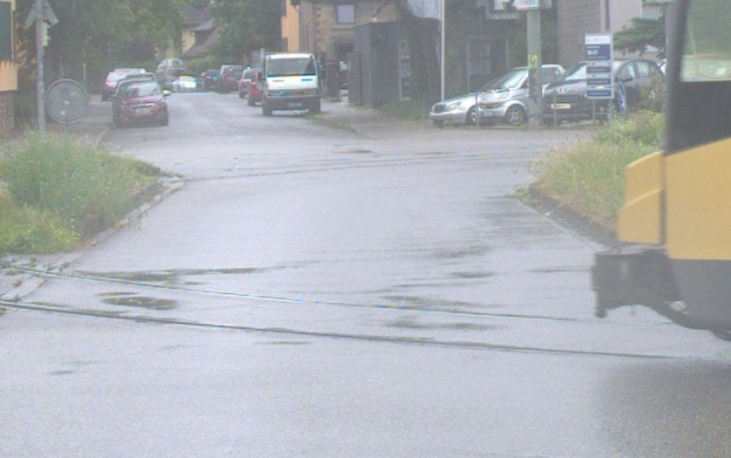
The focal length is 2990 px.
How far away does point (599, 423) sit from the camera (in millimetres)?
12184

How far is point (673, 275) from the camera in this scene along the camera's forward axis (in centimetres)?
1326

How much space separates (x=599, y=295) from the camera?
558 inches

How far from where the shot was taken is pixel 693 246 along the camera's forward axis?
13.2m

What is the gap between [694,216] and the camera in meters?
13.2
